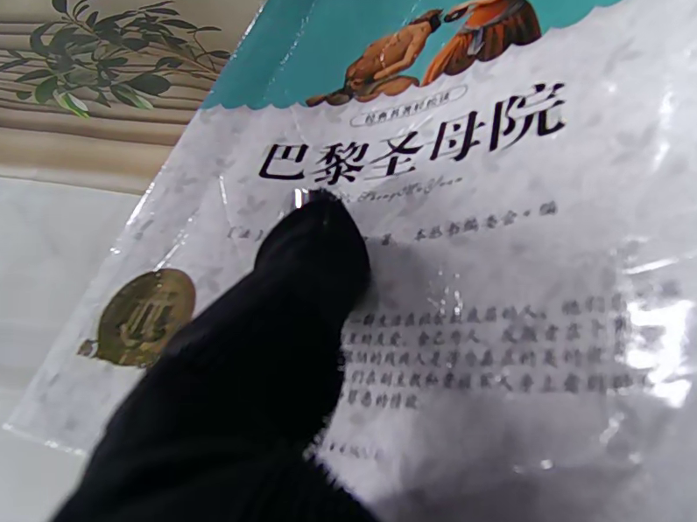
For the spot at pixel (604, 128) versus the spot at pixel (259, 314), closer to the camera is the spot at pixel (259, 314).
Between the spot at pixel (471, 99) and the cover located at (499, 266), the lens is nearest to the cover located at (499, 266).
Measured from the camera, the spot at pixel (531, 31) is thirteen centimetres away.
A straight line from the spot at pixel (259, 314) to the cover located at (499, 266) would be five centimetres long.
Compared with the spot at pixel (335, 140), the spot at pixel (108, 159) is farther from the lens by fifty-one centimetres.
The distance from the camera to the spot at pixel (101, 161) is sixty-five centimetres.
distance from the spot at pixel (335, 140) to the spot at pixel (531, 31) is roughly six centimetres
